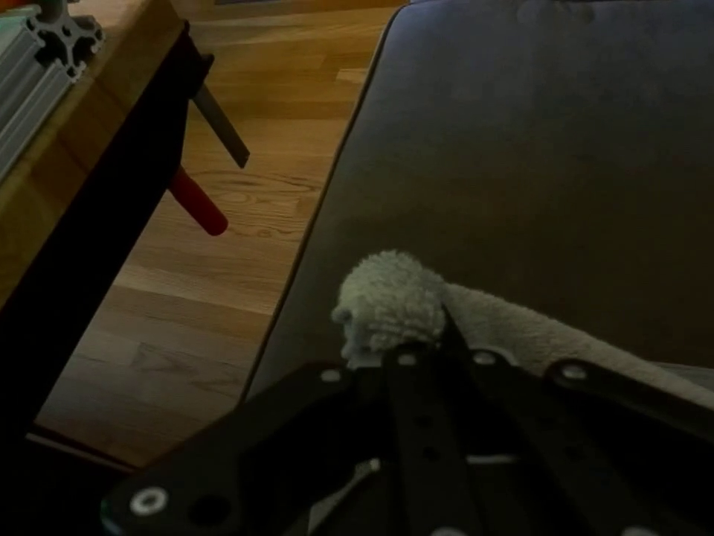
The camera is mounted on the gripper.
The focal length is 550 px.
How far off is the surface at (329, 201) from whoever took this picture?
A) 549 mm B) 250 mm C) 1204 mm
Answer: A)
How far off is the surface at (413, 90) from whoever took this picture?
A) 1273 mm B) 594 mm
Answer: B)
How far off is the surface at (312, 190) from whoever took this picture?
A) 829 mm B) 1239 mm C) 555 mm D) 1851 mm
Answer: B)
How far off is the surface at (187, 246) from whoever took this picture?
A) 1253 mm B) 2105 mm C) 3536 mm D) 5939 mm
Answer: A)
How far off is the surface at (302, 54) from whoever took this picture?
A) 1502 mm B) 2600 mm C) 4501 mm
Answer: A)
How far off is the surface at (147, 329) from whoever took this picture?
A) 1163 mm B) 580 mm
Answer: A)
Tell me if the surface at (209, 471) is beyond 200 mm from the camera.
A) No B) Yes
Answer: A)
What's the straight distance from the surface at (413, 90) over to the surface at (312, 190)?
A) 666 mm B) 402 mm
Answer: A)
